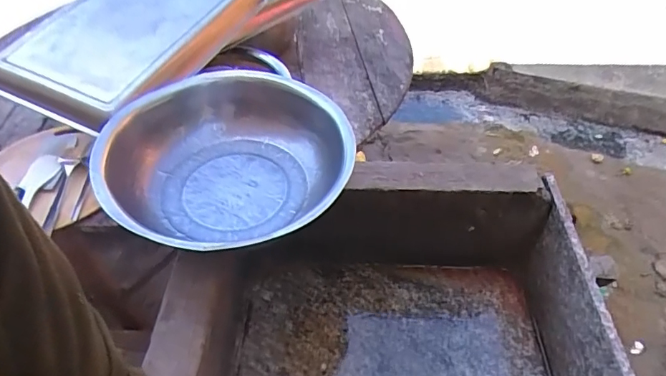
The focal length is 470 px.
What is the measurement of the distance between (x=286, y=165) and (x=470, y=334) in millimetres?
435

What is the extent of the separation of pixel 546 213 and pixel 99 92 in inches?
34.07

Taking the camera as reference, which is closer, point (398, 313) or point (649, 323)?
point (398, 313)

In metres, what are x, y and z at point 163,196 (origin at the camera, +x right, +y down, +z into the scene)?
(-0.270, 0.013, 0.747)

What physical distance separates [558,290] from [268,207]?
1.585ft

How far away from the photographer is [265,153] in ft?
2.686

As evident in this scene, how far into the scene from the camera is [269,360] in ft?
2.588

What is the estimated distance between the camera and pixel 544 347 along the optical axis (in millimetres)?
782

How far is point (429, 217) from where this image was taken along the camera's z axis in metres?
0.799

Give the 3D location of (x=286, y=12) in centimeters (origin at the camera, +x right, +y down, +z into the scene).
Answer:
(-12.1, -46.0, 123.0)

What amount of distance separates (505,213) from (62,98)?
0.870 m

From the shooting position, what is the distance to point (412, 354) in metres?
0.796

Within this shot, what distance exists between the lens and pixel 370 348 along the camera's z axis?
2.630ft

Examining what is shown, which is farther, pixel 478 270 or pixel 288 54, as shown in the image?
pixel 288 54

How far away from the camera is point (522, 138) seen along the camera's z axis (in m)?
2.315

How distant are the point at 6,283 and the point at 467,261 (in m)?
0.784

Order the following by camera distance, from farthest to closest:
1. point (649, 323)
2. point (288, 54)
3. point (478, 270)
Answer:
point (649, 323), point (288, 54), point (478, 270)

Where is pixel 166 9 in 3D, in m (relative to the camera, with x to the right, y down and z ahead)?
(-0.390, -0.417, 1.097)

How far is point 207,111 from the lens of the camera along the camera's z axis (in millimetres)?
801

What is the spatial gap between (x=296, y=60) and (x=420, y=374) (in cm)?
98.4

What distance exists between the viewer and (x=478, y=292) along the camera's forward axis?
86.8 centimetres

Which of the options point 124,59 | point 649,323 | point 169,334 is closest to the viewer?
point 169,334

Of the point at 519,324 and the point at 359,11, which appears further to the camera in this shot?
the point at 359,11
